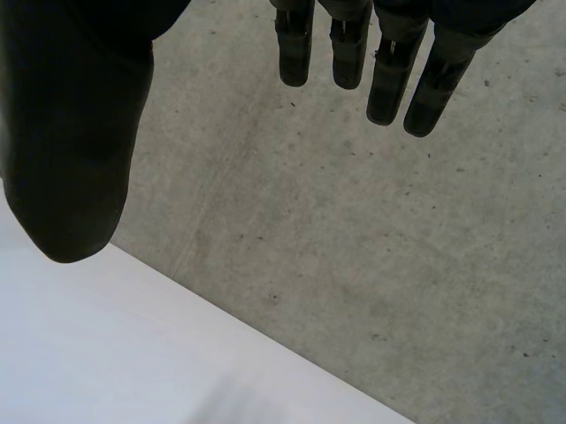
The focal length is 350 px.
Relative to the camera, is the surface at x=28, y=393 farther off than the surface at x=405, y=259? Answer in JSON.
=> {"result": false}
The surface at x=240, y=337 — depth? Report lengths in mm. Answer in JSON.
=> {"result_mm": 639}
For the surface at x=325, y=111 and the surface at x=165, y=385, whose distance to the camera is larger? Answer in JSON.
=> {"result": "surface at x=325, y=111"}
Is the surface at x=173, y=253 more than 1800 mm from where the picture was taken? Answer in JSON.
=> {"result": false}
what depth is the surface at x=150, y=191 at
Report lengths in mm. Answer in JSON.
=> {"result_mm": 726}
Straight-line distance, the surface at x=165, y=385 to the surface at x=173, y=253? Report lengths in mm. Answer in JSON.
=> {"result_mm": 307}
